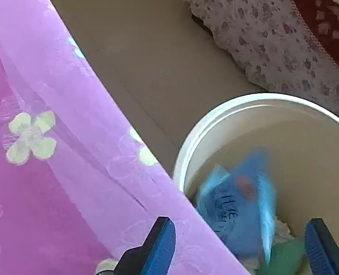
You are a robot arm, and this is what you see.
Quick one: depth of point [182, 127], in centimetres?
72.7

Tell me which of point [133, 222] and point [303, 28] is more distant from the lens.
point [303, 28]

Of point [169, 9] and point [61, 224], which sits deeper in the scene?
point [169, 9]

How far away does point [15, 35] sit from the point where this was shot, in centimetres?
21.1

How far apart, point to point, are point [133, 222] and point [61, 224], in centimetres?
4.0

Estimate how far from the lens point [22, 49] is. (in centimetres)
20.3

